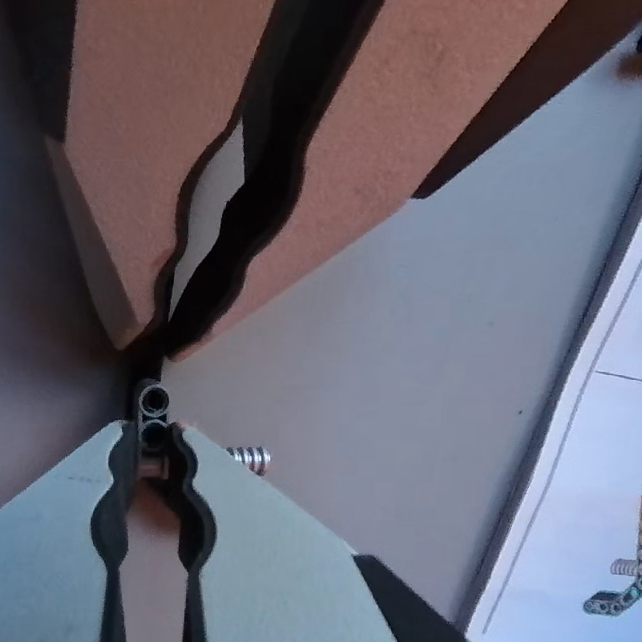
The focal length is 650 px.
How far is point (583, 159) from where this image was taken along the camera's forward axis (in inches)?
7.57

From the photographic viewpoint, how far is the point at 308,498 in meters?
0.180

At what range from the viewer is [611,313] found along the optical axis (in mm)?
198

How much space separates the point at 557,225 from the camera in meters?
0.193

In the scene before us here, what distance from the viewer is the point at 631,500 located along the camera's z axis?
210mm

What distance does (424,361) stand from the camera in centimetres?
18.6

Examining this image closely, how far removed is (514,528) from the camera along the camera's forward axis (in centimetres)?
19.8
